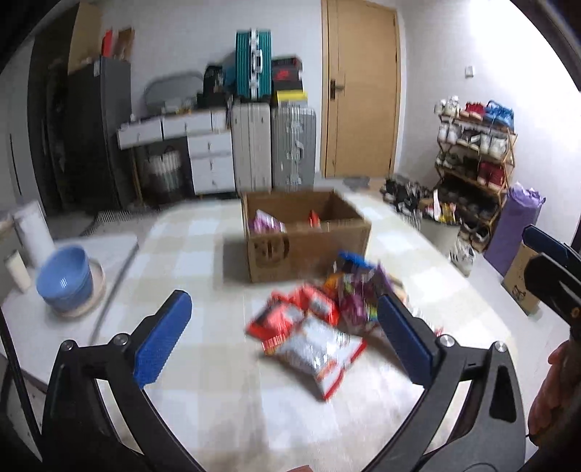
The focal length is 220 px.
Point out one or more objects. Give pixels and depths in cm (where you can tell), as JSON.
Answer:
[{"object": "purple packet", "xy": [267, 225]}, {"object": "open cardboard box", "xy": [308, 247]}, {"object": "shoe rack", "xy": [471, 160], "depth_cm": 161.0}, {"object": "white jug", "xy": [33, 232]}, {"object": "red packet", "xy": [313, 220]}]

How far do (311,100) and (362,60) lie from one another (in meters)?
0.982

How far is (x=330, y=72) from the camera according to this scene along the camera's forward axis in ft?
7.438

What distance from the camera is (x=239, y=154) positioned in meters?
2.291

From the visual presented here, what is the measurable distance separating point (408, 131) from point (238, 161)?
2404 mm

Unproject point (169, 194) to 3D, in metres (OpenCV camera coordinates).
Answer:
(-1.363, -0.408, 2.354)

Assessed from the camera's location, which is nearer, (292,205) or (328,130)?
(292,205)

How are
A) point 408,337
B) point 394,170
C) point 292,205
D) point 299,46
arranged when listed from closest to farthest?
point 408,337, point 292,205, point 299,46, point 394,170

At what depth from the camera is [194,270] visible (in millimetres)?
518

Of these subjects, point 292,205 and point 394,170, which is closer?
point 292,205

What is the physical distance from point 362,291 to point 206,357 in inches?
11.86

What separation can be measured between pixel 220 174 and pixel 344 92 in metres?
1.873

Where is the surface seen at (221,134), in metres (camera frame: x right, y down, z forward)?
(-0.690, -1.005, 2.163)

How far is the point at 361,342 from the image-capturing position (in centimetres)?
33.6

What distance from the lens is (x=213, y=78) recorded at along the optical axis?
2057mm

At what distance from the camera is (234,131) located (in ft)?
7.061

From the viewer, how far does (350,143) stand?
280.5cm

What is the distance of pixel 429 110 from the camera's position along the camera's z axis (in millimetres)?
2151
